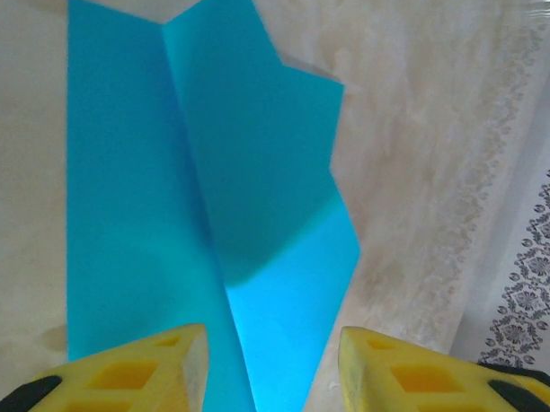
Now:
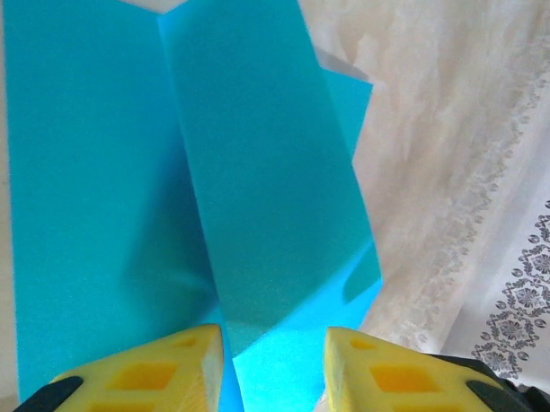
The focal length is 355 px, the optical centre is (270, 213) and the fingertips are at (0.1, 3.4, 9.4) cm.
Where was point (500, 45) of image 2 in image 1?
[463, 58]
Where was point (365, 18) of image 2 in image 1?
[339, 34]
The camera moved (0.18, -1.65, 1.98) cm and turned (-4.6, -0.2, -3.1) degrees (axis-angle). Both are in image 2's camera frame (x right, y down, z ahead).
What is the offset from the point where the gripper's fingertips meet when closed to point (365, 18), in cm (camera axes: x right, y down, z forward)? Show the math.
In image 1: (339, 34)
Lens distortion: small
With the camera's turn undone = (339, 34) rotated by (4.6, 0.2, 3.1) degrees = (354, 1)
Parallax in y = 1 − 18 = -17 px
Pixels from centre = 1 − 213 = -212 px
Depth = (focal length × move down − pixels from centre × move ahead) ÷ parallax = (355 × (-1.65) − (-212) × 1.98) ÷ (-17) = (-585.75 − (-419.76)) ÷ (-17) = -165.99 ÷ (-17) = 9.8 cm
Right of the camera = (x − centre x) × depth ÷ focal length = (365 − 270) × 9.8 ÷ 355 = 2.6 cm
Down from the camera = (y − centre y) × depth ÷ focal length = (18 − 213) × 9.8 ÷ 355 = -5.4 cm
From the fingertips = (right, down, depth) − fingertips = (2.6, -5.4, 9.8) − (0.1, 3.4, 9.4) = (2.5, -8.8, 0.4) cm
Between the fingers? no
